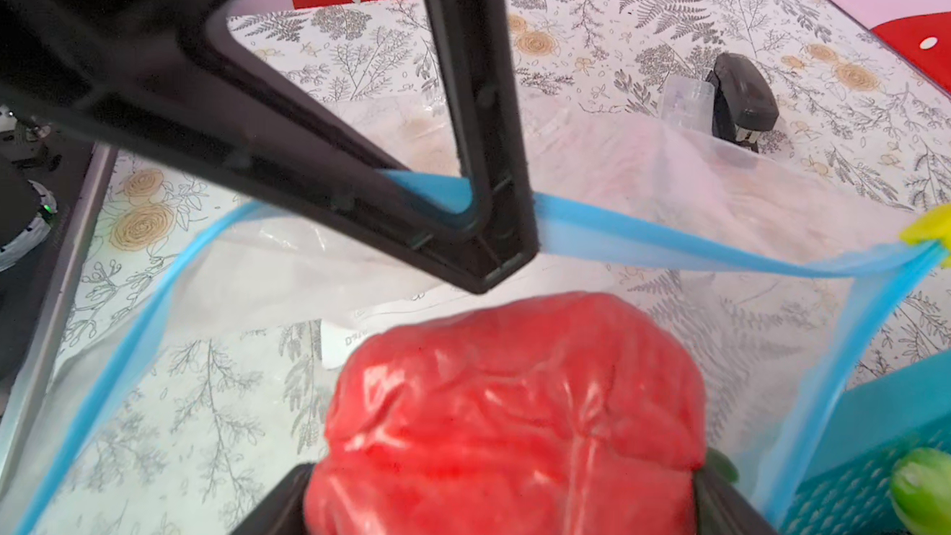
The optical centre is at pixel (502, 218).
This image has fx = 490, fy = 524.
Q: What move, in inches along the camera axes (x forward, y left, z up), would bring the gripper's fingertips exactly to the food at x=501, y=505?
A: (-0.7, 0.0, 0.3)
